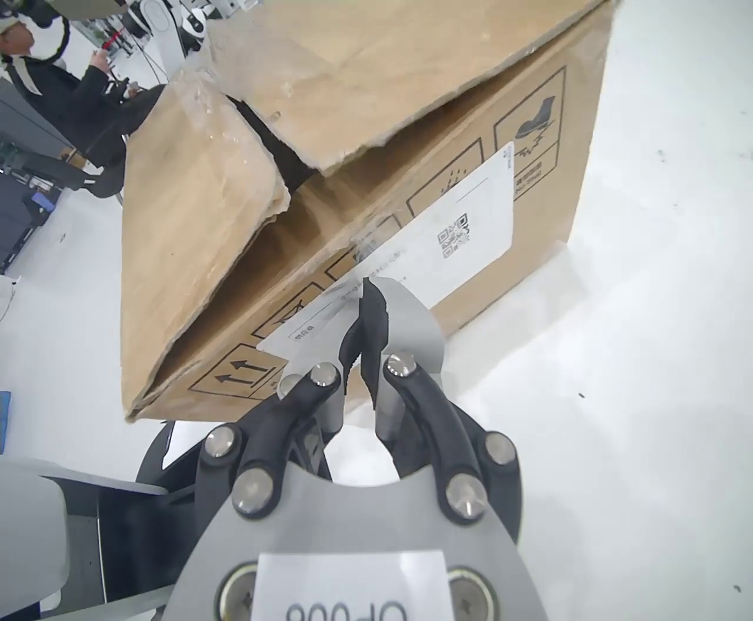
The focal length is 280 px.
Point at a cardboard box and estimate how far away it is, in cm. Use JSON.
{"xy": [205, 233], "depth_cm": 12.5}
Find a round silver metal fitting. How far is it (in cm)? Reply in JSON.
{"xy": [466, 494], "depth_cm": 5.6}
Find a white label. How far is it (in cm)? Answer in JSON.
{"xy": [406, 585], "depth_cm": 4.6}
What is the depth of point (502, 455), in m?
0.07
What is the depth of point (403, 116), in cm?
8.7
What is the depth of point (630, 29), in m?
0.24
